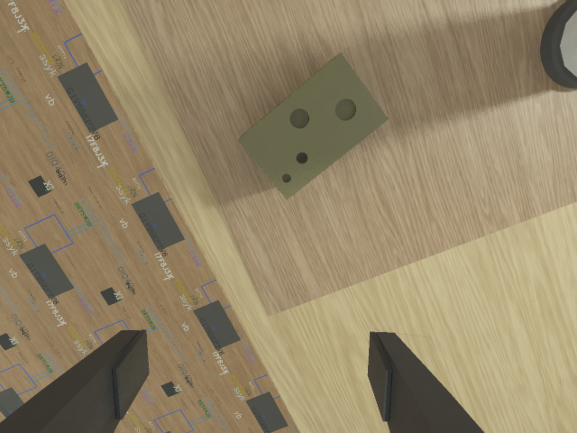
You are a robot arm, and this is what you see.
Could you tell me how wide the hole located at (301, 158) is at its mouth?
about 0.4 inches
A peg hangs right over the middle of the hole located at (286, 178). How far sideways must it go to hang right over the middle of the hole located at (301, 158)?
about 0.9 inches
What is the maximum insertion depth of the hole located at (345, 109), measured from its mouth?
about 0.3 inches
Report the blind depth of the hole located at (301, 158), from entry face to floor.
about 0.5 inches
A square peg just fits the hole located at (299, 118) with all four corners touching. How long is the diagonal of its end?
about 0.7 inches
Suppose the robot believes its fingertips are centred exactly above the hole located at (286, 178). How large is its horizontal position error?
about 1.0 inches
